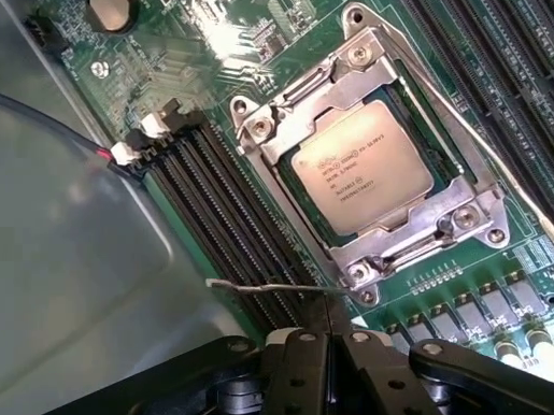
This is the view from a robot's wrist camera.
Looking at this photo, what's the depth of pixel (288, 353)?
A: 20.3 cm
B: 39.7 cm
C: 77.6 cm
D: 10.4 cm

D

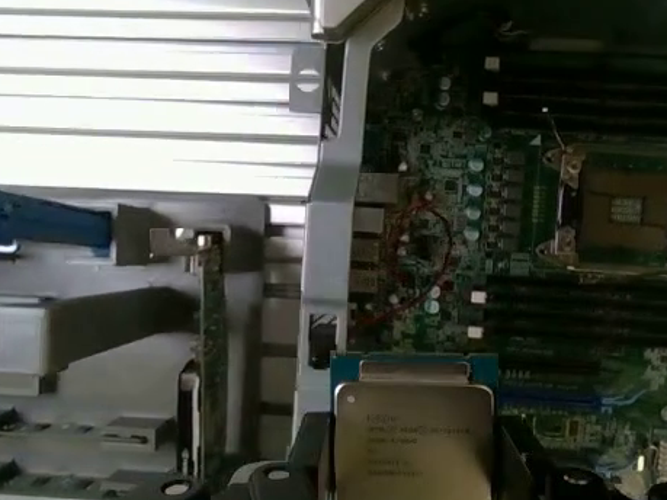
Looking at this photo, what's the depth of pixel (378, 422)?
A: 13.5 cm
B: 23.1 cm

A

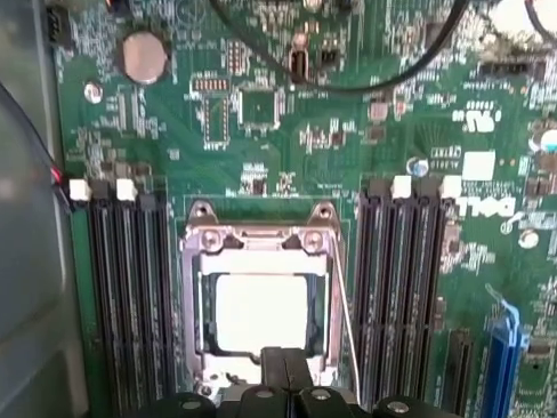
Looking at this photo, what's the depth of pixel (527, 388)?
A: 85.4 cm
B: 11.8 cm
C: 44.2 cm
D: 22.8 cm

D

